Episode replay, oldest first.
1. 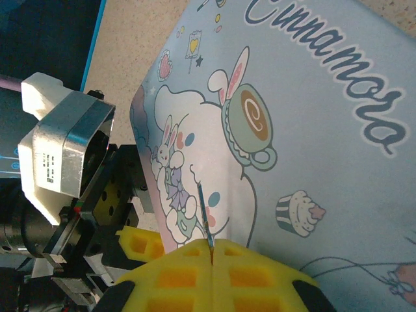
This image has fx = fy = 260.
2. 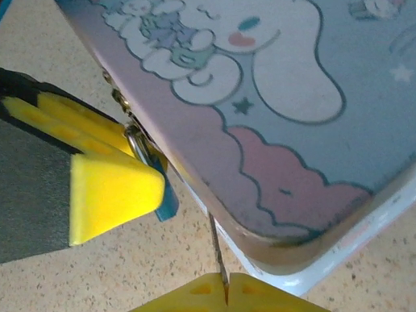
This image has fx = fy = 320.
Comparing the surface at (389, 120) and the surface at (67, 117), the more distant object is the surface at (67, 117).
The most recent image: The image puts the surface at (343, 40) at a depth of 9 cm.
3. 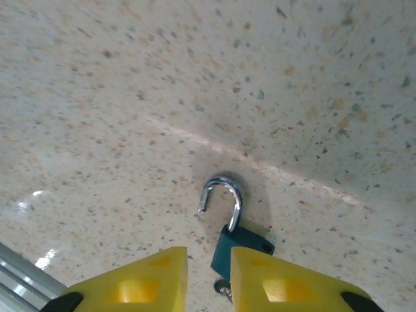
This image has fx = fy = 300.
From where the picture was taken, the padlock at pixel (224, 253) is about 13 cm away.
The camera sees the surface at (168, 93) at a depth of 13 cm.
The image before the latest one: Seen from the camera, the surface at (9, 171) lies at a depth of 10 cm.
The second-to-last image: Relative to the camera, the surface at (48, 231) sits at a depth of 11 cm.
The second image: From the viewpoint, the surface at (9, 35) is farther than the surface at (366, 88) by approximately 40 cm.
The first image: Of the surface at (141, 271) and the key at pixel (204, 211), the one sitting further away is the key at pixel (204, 211).
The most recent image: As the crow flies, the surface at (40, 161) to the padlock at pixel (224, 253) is 13 cm.
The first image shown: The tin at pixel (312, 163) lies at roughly 8 cm from the camera.
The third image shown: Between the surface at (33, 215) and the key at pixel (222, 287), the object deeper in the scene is the surface at (33, 215).
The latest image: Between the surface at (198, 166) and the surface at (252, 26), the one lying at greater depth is the surface at (198, 166).
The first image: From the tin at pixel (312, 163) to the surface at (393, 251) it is 3 cm.
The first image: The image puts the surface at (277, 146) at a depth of 9 cm.
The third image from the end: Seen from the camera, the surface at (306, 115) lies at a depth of 8 cm.
